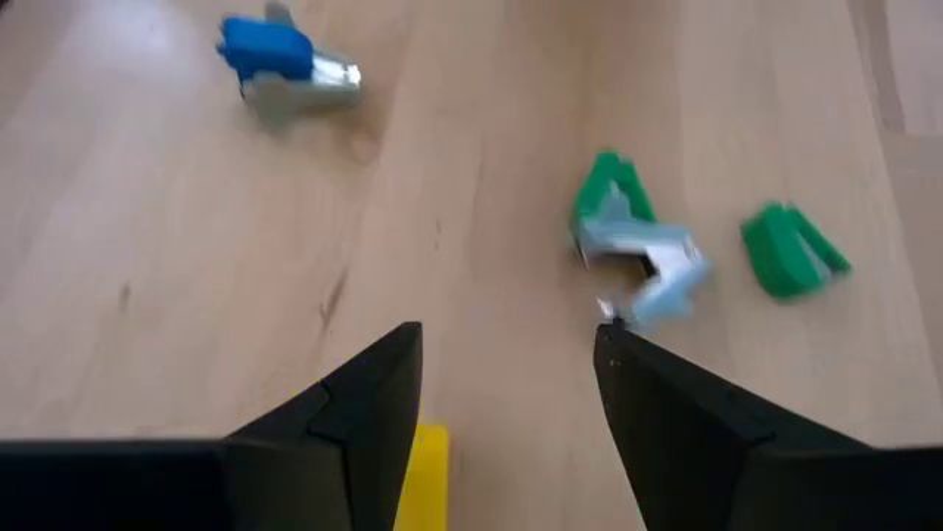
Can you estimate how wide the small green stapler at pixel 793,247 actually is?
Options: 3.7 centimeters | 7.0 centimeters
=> 3.7 centimeters
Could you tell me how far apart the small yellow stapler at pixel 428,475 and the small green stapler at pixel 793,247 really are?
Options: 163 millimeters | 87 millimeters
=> 163 millimeters
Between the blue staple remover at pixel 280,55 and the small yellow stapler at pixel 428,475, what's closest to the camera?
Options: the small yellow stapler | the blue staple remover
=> the small yellow stapler
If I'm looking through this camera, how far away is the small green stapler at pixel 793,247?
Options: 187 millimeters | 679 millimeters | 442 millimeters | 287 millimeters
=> 187 millimeters
